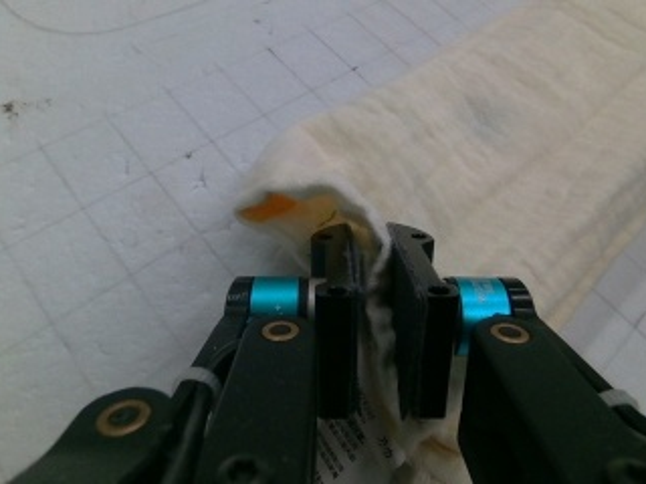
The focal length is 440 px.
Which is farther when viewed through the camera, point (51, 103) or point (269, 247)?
point (51, 103)

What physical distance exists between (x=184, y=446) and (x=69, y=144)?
0.337 ft

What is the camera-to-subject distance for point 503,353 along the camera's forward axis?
65mm

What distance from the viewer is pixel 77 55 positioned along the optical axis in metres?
0.14

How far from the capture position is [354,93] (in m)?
0.15

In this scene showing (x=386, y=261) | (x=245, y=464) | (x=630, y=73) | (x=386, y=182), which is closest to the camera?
(x=245, y=464)

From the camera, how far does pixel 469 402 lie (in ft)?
0.23

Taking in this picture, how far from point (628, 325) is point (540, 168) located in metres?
0.06

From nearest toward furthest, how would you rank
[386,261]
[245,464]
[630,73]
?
[245,464]
[386,261]
[630,73]

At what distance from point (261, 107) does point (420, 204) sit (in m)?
0.06

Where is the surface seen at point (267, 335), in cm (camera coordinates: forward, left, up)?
(6.9, 0.9, -1.5)

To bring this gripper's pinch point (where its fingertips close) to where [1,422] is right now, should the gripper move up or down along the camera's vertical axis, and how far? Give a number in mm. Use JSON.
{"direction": "down", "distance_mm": 30}

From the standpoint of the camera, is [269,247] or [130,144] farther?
[130,144]

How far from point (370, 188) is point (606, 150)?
0.10 m

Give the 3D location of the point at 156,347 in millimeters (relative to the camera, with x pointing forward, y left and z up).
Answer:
(101, 38, -24)

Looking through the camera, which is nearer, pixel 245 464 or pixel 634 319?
pixel 245 464

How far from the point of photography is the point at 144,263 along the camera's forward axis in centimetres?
11.0

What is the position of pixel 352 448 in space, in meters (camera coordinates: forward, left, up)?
(0.084, -0.006, -0.040)

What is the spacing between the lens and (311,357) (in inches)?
2.54

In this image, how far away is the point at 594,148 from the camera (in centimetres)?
15.5

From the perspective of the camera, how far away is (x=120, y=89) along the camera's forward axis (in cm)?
13.5

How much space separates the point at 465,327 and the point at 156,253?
0.08 m

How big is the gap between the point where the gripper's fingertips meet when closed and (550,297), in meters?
0.06

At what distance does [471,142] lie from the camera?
14.7cm

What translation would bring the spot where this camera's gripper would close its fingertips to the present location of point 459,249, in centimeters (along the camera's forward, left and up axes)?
(0.3, -2.6, 0.6)

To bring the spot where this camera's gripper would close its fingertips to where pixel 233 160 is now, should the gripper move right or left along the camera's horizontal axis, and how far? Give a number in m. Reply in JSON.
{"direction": "left", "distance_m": 0.037}

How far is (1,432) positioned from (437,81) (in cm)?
16.0
